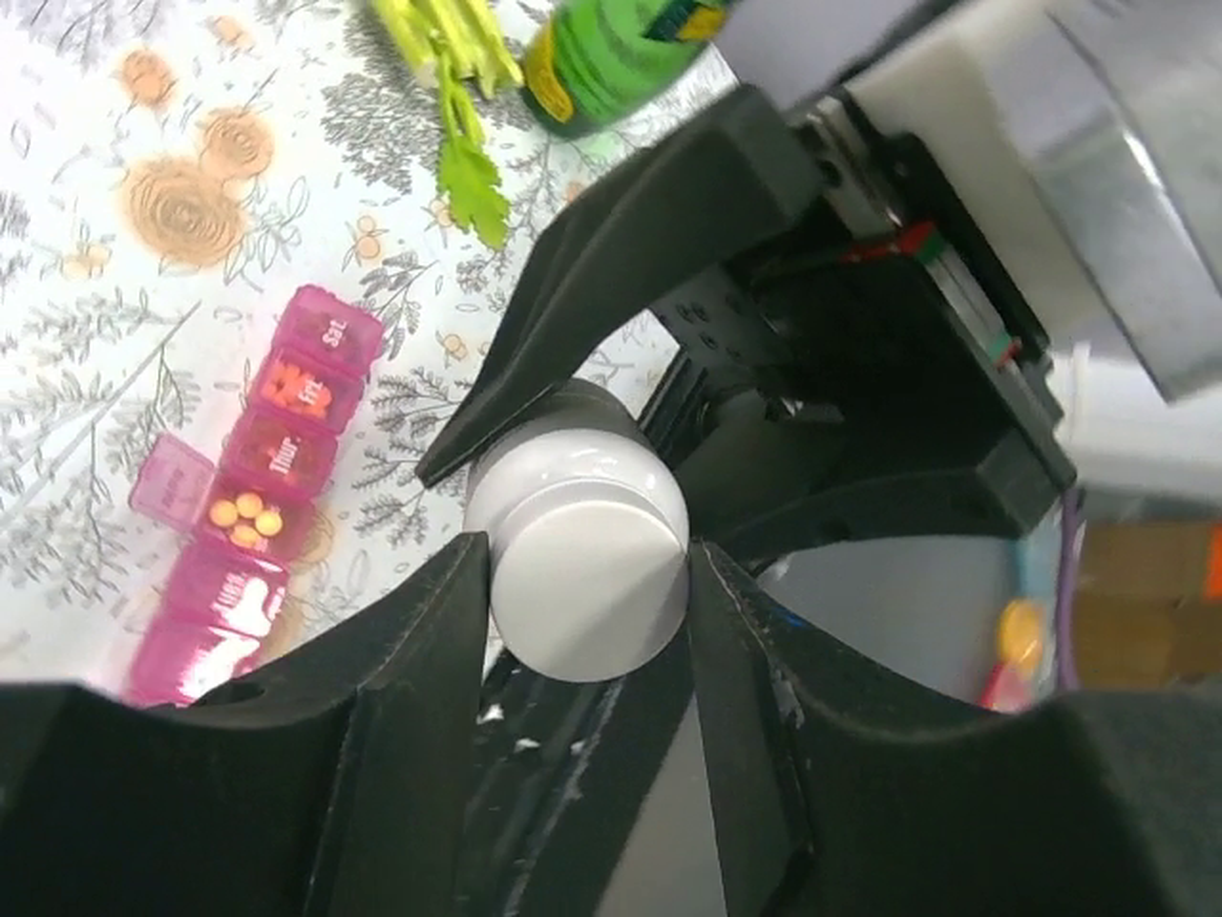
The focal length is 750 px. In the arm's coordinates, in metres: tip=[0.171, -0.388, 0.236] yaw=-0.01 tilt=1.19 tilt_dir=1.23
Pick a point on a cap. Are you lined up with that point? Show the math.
Cap: pixel (587, 558)
Where the gripper would land, going straight down: (589, 555)
Gap right in the image ≈ -0.006 m
Gap up in the image ≈ -0.001 m
Image right, in the arm's axes = (cos(yaw), sin(yaw)) = (cos(-0.01), sin(-0.01)) = (1.000, -0.010)
Image up, in the arm's axes = (-sin(yaw), cos(yaw)) = (0.010, 1.000)
Move = gap right * image right + gap up * image up = -0.006 * (1.000, -0.010) + (-0.001) * (0.010, 1.000) = (-0.006, -0.001) m
Target = tip + move = (0.171, -0.388) + (-0.006, -0.001) = (0.165, -0.389) m
Distance to move = sqrt((-0.006)^2 + (-0.001)^2) = 0.006 m
Lined up (within 0.02 m)? 0.006 < 0.02, so yes
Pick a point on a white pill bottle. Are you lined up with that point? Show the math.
White pill bottle: pixel (579, 507)
Where the gripper would land, going straight down: (589, 555)
Gap right in the image ≈ -0.010 m
Gap up in the image ≈ 0.008 m
Image right, in the arm's axes = (cos(yaw), sin(yaw)) = (cos(-0.01), sin(-0.01)) = (1.000, -0.010)
Image up, in the arm's axes = (-sin(yaw), cos(yaw)) = (0.010, 1.000)
Move = gap right * image right + gap up * image up = -0.010 * (1.000, -0.010) + 0.008 * (0.010, 1.000) = (-0.010, 0.008) m
Target = tip + move = (0.171, -0.388) + (-0.010, 0.008) = (0.161, -0.380) m
Distance to move = sqrt((-0.010)^2 + 0.008^2) = 0.013 m
Lined up (within 0.02 m)? 0.013 < 0.02, so yes
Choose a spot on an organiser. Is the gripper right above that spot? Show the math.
Organiser: pixel (243, 507)
Where the gripper would land, going straight down: (589, 555)
Gap right in the image ≈ -0.017 m
Gap up in the image ≈ 0.030 m
Image right, in the arm's axes = (cos(yaw), sin(yaw)) = (cos(-0.01), sin(-0.01)) = (1.000, -0.010)
Image up, in the arm's axes = (-sin(yaw), cos(yaw)) = (0.010, 1.000)
Move = gap right * image right + gap up * image up = -0.017 * (1.000, -0.010) + 0.030 * (0.010, 1.000) = (-0.017, 0.030) m
Target = tip + move = (0.171, -0.388) + (-0.017, 0.030) = (0.154, -0.358) m
Distance to move = sqrt((-0.017)^2 + 0.030^2) = 0.034 m
Lined up (within 0.02 m)? 0.034 >= 0.02, so no
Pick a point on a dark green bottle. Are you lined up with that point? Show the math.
Dark green bottle: pixel (604, 56)
Where the gripper would land, going straight down: (589, 555)
Gap right in the image ≈ 0.111 m
Gap up in the image ≈ 0.260 m
Image right, in the arm's axes = (cos(yaw), sin(yaw)) = (cos(-0.01), sin(-0.01)) = (1.000, -0.010)
Image up, in the arm's axes = (-sin(yaw), cos(yaw)) = (0.010, 1.000)
Move = gap right * image right + gap up * image up = 0.111 * (1.000, -0.010) + 0.260 * (0.010, 1.000) = (0.114, 0.259) m
Target = tip + move = (0.171, -0.388) + (0.114, 0.259) = (0.285, -0.129) m
Distance to move = sqrt(0.114^2 + 0.259^2) = 0.283 m
Lined up (within 0.02 m)? 0.283 >= 0.02, so no
